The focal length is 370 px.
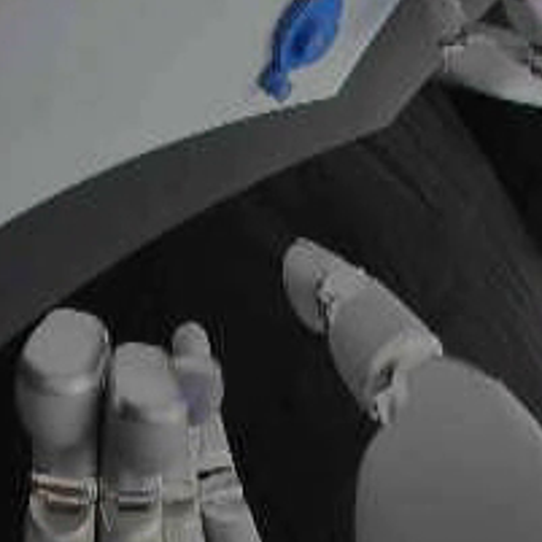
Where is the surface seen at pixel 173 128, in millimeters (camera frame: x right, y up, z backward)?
(-65, 80, -242)

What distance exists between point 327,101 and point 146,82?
0.300 metres

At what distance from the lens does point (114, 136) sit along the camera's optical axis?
201 millimetres

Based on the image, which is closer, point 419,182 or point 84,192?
point 84,192

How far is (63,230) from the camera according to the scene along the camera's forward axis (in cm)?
22.6

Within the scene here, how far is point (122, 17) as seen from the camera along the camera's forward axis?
5.86 inches

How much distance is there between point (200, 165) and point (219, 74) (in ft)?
0.322

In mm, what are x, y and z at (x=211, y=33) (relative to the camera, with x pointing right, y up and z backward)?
(-34, 113, -202)

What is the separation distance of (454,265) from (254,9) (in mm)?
1418

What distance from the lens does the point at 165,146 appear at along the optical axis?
0.265 m

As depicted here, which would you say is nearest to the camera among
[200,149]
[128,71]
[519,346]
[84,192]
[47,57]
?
[47,57]

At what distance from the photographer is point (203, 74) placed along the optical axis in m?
0.225

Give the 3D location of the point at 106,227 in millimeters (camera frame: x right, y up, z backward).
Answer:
(-125, 31, -267)

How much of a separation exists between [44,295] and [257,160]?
25.6 cm

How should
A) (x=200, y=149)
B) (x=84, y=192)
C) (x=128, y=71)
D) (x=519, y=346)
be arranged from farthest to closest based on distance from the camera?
(x=519, y=346), (x=200, y=149), (x=84, y=192), (x=128, y=71)

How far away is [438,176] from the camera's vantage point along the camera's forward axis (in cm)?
169.6

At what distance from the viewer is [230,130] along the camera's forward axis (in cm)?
32.2

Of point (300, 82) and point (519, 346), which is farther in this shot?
point (519, 346)

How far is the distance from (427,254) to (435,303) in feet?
0.587

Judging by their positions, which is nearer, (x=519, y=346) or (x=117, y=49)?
(x=117, y=49)

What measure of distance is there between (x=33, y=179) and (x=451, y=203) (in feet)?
5.890

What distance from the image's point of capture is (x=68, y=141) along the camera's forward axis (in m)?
0.174

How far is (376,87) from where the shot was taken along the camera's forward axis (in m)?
0.545
